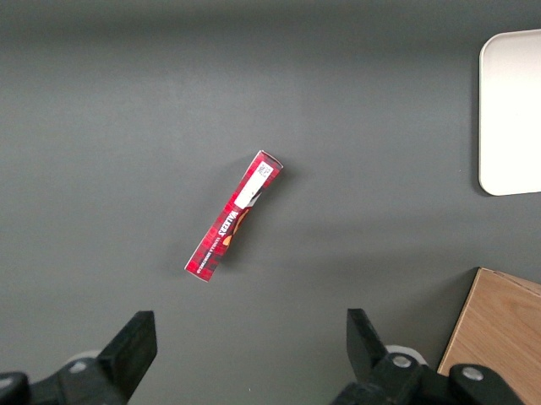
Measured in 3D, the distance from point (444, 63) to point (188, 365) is 0.694 m.
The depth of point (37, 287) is 0.578 m.
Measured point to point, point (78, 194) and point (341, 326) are 0.527 m apart.
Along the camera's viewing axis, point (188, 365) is 0.608 m out.
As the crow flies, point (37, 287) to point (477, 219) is 0.788 m.
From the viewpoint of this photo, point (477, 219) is 0.576 m away.
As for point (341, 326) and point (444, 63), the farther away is point (341, 326).
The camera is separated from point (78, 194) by 0.556 m.
